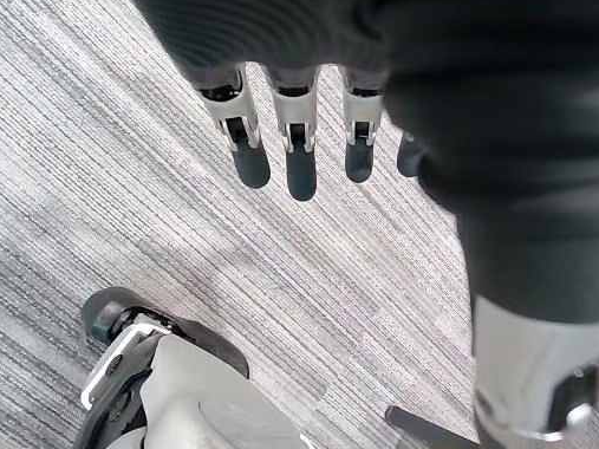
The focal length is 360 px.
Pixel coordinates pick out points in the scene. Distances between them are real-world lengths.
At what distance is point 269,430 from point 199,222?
34.5 centimetres

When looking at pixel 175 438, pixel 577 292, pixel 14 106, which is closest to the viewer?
pixel 577 292

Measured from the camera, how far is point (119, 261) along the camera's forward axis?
1.407 feet

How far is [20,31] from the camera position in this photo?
44.8 cm

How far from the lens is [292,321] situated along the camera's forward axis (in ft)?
1.537

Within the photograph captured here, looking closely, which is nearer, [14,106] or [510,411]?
[510,411]

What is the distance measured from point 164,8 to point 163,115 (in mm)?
443

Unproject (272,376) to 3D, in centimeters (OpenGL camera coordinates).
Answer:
(-3.4, -19.3, -44.7)

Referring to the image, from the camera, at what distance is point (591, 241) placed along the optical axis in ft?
0.139

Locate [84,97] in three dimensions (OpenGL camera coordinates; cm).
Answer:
(-25.5, 15.1, -45.4)

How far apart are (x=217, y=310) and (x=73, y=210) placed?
19.7 cm

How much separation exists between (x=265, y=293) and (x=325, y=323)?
0.094m

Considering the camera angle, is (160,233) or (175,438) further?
(160,233)

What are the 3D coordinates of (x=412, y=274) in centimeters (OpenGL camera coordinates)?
(17.8, -7.8, -53.7)

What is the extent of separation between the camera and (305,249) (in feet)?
1.615

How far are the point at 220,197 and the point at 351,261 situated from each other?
0.663 ft

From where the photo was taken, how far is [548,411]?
6.0 cm

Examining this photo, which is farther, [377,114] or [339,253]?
[339,253]

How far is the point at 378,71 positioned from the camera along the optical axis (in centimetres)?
6.7

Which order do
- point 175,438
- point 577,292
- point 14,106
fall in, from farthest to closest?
point 14,106, point 175,438, point 577,292

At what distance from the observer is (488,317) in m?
0.059

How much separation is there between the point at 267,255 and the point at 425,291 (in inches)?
10.15

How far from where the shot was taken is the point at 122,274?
42.7cm
